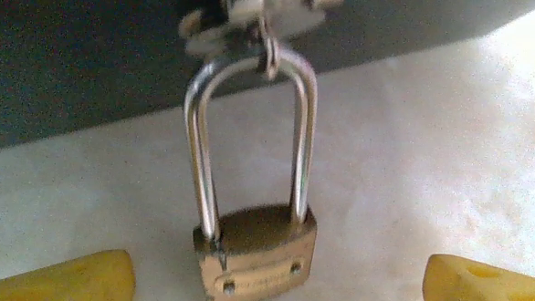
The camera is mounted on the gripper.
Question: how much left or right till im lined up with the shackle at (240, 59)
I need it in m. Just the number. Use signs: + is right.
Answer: -0.006

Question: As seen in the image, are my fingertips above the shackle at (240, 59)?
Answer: no

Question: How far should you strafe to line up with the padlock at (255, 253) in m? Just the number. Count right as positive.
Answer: -0.006

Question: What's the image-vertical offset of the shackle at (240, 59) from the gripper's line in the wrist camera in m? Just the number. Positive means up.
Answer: +0.058

